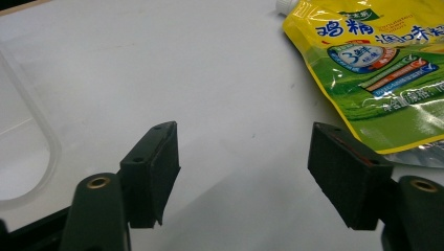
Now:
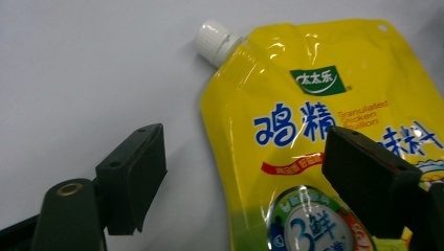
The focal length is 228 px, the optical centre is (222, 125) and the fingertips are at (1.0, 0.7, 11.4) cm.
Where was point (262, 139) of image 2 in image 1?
[321, 34]
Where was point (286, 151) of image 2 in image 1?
[337, 38]
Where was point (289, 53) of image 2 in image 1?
[335, 3]
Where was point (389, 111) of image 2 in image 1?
[414, 19]
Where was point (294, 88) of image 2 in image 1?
[341, 16]
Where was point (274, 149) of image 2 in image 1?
[329, 37]
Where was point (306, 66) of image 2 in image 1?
[348, 10]
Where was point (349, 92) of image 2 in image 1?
[382, 18]
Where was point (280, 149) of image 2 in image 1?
[333, 37]
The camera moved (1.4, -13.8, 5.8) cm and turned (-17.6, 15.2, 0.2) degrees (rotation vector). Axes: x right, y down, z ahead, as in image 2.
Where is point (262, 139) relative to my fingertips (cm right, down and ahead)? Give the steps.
Same point in image 1: (321, 34)
Lens distortion: small
Corrected for the turn = (321, 34) rotated by (17.6, -15.2, -0.2) degrees = (266, -50)
Disparity in y = -50 - 139 = -189 px
Pixels from centre = -50 - 125 = -175 px
Depth = (focal length · move down - pixels from centre · move ahead) / disparity = (228 · (-13.8) - (-175) · 5.8) / (-189) = (-3146.4 - (-1015)) / (-189) = -2131.4 / (-189) = 11.3 cm
Right of the camera = (x - centre x) · depth / focal length = (262 - 222) · 11.3 / 228 = 2.0 cm
Down from the camera = (y - centre y) · depth / focal length = (139 - 125) · 11.3 / 228 = 0.7 cm
Offset = (right, down, depth) - fingertips = (2.0, 0.7, 11.3) - (1.0, 0.7, 11.4) = (1.0, 0.0, -0.1) cm
Between the fingers? yes
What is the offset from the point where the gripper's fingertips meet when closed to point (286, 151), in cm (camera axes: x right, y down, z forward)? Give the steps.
Same point in image 1: (337, 38)
Lens distortion: small
Corrected for the turn = (337, 38) rotated by (17.6, -15.2, -0.2) degrees = (281, -42)
Disparity in y = -42 - 151 = -193 px
Pixels from centre = -42 - 125 = -167 px
Depth = (focal length · move down - pixels from centre · move ahead) / disparity = (228 · (-13.8) - (-167) · 5.8) / (-193) = (-3146.4 - (-968.6)) / (-193) = -2177.8 / (-193) = 11.3 cm
Right of the camera = (x - centre x) · depth / focal length = (286 - 222) · 11.3 / 228 = 3.2 cm
Down from the camera = (y - centre y) · depth / focal length = (151 - 125) · 11.3 / 228 = 1.3 cm
Offset = (right, down, depth) - fingertips = (3.2, 1.3, 11.3) - (1.0, 0.7, 11.4) = (2.2, 0.6, -0.1) cm
Between the fingers? maybe
